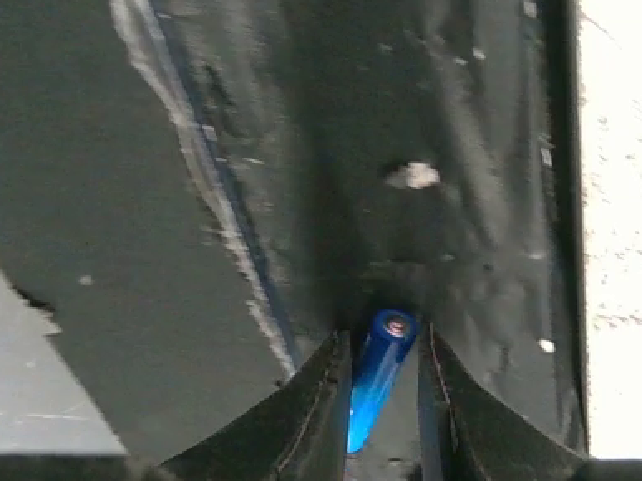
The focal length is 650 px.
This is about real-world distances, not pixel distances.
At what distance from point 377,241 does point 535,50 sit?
0.158 feet

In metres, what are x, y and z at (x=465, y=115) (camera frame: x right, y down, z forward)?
(0.026, -0.022, 0.114)

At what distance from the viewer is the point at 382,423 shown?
0.167 m

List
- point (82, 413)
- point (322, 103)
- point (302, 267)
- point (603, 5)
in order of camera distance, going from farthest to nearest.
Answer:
point (82, 413) → point (302, 267) → point (322, 103) → point (603, 5)

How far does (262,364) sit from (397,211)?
52 mm

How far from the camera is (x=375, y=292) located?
141 millimetres

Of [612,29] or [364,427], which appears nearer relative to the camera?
[612,29]

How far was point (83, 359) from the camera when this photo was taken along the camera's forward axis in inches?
6.43

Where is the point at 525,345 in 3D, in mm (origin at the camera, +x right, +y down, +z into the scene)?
(46, 24, 144)

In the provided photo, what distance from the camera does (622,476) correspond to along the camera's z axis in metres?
0.032

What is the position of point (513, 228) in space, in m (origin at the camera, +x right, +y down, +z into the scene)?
(0.038, -0.002, 0.126)

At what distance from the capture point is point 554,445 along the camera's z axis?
0.081m

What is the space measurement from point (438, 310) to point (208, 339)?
0.175 ft

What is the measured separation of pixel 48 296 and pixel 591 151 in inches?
4.68

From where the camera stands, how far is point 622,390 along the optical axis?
14.3 centimetres

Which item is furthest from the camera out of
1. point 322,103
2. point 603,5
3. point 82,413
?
point 82,413

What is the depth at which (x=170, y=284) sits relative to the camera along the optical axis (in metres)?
0.144

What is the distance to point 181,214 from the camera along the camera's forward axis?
0.133 m

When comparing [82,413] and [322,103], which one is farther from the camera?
[82,413]

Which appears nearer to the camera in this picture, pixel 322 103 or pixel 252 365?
pixel 322 103

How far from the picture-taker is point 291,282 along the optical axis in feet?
0.467

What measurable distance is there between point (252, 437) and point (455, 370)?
0.140ft
